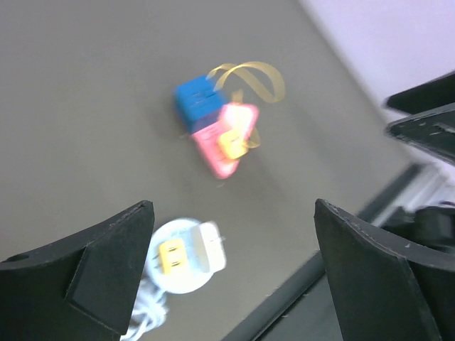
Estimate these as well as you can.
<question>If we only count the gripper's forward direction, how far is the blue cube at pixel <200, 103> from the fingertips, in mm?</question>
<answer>261mm</answer>
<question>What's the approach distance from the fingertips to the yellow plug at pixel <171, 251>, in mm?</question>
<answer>62mm</answer>
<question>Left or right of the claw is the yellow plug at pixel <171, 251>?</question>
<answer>Left</answer>
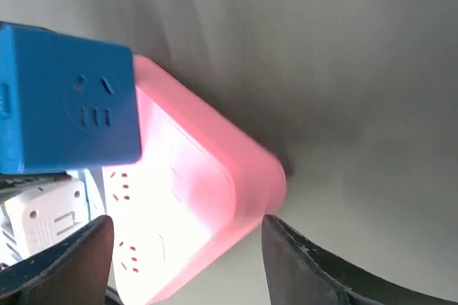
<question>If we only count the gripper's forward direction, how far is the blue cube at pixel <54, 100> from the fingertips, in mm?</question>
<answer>39mm</answer>
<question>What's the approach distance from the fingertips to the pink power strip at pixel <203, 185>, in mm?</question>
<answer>12mm</answer>
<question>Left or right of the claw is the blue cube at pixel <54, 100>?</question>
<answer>Left</answer>
